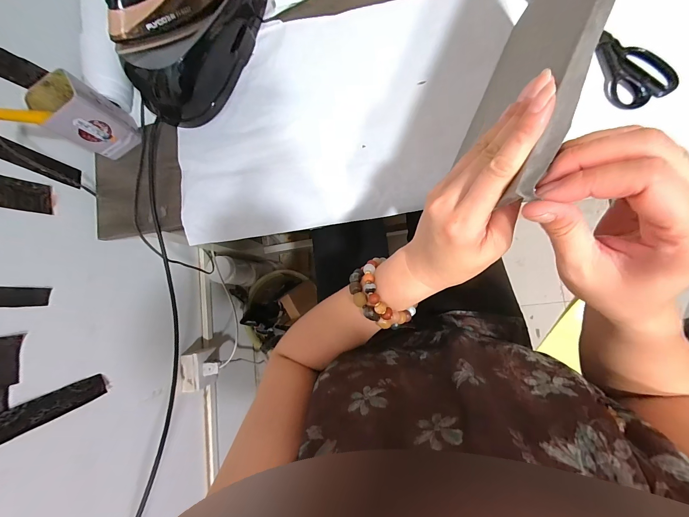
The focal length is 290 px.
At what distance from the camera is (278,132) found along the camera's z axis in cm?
47.3

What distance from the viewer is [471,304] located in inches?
21.76

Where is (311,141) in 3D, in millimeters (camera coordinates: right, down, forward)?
(-52, -186, 465)

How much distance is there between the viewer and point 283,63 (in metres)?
0.48

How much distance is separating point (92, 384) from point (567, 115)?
2.324ft

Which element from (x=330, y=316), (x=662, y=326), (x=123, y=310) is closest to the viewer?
(x=662, y=326)

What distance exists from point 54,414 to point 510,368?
2.017ft

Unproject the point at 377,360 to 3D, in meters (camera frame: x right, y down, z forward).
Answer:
(0.034, 0.107, 0.304)

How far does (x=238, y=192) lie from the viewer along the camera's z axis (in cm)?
48.7

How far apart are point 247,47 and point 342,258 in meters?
0.39

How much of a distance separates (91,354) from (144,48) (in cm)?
50.3

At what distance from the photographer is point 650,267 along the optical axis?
0.500 ft

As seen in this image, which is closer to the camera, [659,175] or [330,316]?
[659,175]

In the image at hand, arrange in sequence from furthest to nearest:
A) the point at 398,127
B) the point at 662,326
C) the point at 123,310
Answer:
1. the point at 123,310
2. the point at 398,127
3. the point at 662,326

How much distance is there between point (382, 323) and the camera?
0.29 meters

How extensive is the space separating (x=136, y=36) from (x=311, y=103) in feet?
0.80

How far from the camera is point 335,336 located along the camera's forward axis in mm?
345

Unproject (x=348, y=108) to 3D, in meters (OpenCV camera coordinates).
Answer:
(0.007, -0.237, 0.463)

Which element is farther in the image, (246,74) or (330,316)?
(246,74)

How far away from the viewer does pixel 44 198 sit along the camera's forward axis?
44.9cm

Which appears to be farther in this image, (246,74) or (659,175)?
(246,74)

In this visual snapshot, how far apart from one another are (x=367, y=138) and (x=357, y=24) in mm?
199

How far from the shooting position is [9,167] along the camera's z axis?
1.289 feet
